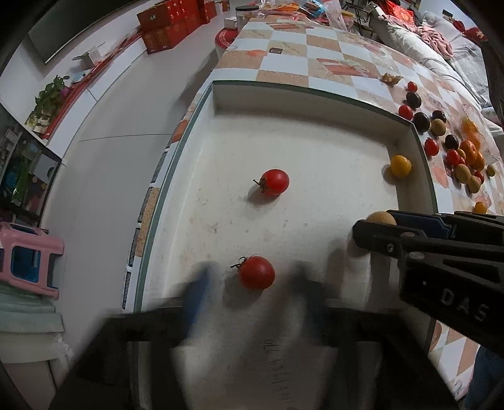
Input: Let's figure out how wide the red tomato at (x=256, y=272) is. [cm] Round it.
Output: 2 cm
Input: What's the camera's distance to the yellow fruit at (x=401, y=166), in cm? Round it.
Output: 14 cm
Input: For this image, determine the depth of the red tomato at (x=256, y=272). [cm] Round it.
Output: 11 cm
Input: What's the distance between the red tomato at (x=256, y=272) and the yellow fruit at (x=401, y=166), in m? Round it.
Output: 0.16 m
